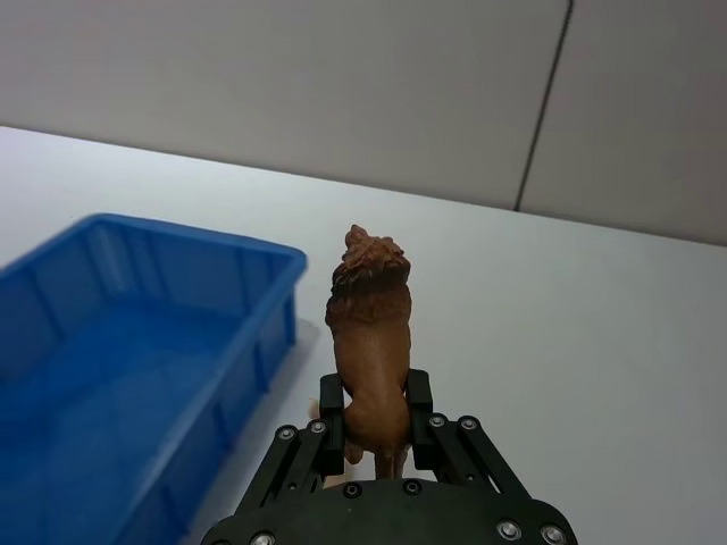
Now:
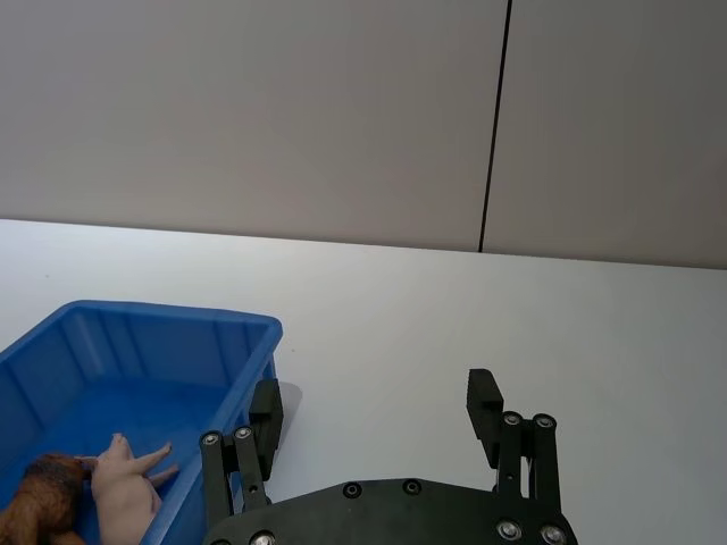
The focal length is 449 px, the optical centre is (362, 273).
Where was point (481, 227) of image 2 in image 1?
[520, 184]
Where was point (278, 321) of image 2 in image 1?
[303, 254]
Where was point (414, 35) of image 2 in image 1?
out of view
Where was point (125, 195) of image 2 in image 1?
[155, 117]
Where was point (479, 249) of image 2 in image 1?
[516, 207]
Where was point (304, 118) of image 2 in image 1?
[348, 48]
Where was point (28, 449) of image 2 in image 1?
[48, 354]
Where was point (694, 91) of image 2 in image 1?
out of view
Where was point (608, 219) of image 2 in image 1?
[659, 189]
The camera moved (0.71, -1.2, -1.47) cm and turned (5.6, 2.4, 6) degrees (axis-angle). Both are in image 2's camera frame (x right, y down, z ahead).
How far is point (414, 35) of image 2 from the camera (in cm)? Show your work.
Same point in image 1: out of view, so can't triangulate
Depth: about 45.2 cm
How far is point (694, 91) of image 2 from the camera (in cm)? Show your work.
Same point in image 1: out of view, so can't triangulate
Depth: about 42.7 cm
